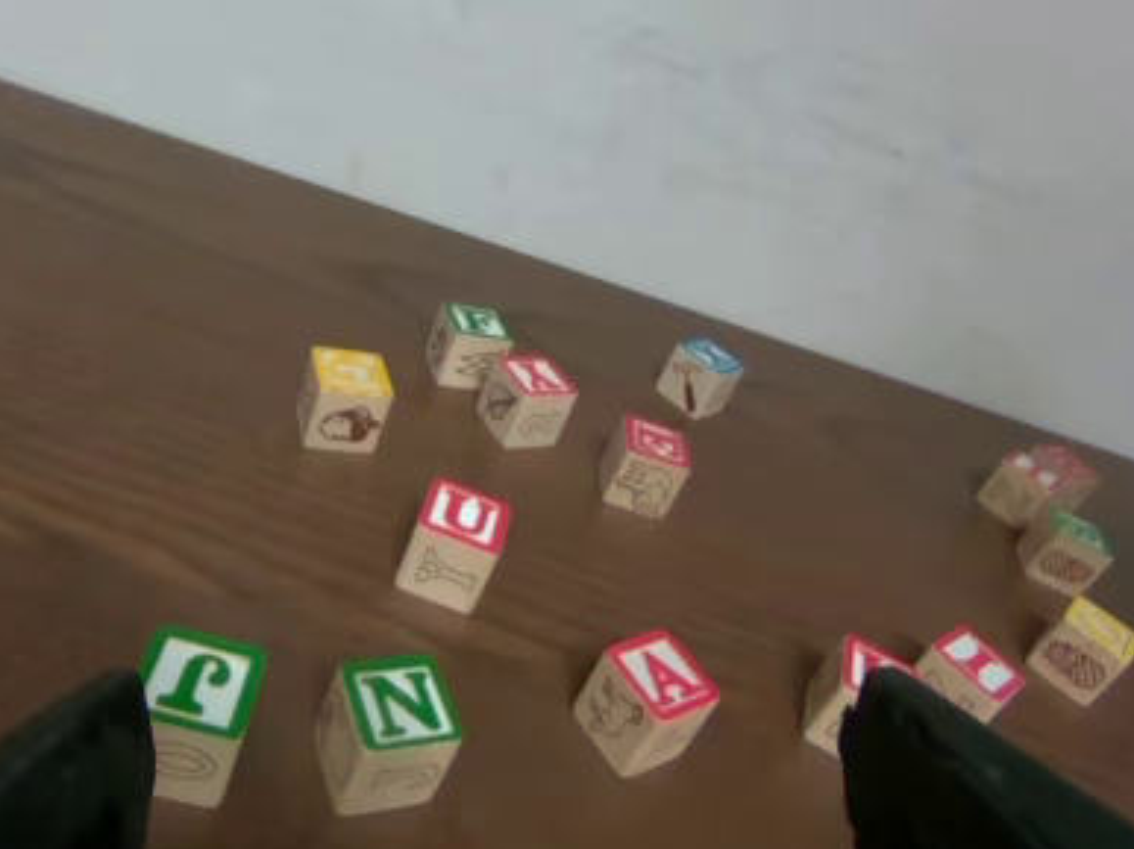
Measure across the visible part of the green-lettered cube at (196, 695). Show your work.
True size ≈ 4.2 cm
Endpoints: (169, 796), (213, 634)
Size in the image = √((213 − 169)² + (796 − 634)²) = 168 px
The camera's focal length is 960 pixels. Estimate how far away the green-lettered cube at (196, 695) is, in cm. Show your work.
Depth = focal length × true size ÷ size in the image = 960 × 4.2 ÷ 168 = 24.0 cm
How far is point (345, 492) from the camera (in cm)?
37.5
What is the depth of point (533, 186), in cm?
60.5
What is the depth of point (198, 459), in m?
0.364
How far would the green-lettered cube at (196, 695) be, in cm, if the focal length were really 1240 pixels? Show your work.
Depth = focal length × true size ÷ size in the image = 1240 × 4.2 ÷ 168 = 31.0 cm
